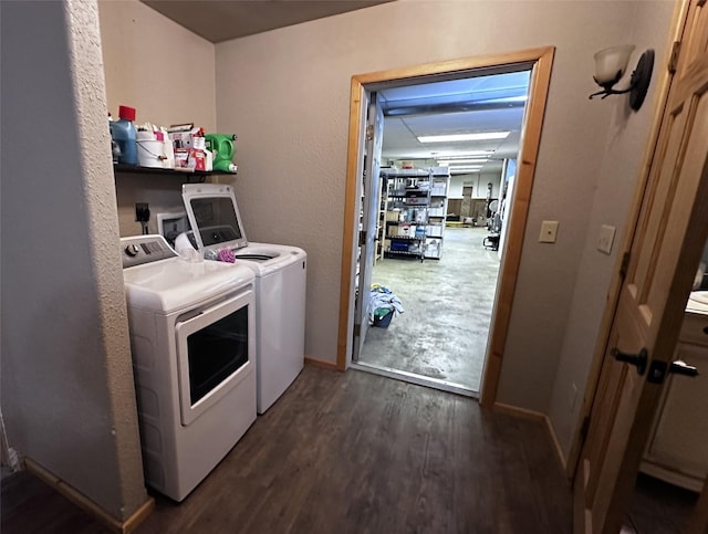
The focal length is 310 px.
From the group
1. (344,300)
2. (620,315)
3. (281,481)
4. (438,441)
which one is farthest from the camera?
(344,300)

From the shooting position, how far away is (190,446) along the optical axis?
49.6 inches

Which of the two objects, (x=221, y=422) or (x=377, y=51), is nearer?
(x=221, y=422)

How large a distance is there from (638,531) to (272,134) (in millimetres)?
2792

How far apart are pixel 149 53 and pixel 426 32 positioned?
163cm

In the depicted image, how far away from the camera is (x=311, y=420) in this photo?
1.79m

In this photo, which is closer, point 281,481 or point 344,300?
point 281,481

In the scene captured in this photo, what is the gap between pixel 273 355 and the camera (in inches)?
71.9

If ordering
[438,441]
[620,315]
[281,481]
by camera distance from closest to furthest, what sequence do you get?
[620,315] < [281,481] < [438,441]

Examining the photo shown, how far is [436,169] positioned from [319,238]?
498cm

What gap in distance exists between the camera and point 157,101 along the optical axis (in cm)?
192

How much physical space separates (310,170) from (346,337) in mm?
1214

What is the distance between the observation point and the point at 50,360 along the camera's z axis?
1158mm

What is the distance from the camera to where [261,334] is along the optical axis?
1.67 m

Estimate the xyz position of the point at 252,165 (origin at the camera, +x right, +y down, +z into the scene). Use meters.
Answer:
(-0.74, -0.75, 2.26)

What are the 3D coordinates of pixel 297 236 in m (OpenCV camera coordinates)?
(-0.42, -0.23, 2.24)

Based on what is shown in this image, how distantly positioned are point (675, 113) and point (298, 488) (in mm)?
1950

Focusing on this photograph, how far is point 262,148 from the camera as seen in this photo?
2199mm

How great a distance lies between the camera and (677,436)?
4.33 feet

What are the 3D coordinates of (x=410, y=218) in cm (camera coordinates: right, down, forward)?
(123, -105, 663)

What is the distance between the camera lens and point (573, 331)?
5.29 ft

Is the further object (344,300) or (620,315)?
(344,300)

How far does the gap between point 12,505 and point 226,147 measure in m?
2.03
